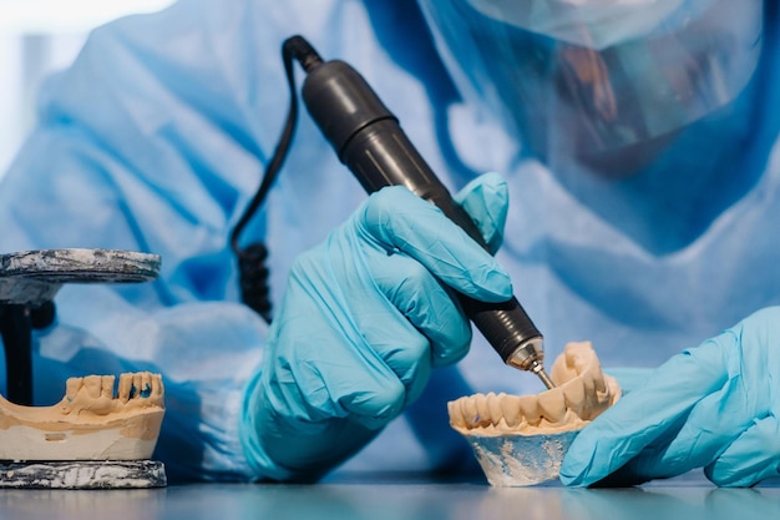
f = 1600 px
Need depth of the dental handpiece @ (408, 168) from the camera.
24.7 in.
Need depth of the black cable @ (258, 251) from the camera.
29.9 in.
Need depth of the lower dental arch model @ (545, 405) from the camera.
22.4 in.
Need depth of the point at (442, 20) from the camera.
30.1 in.
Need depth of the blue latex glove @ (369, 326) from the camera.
24.5 in.
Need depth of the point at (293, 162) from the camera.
30.7 in.
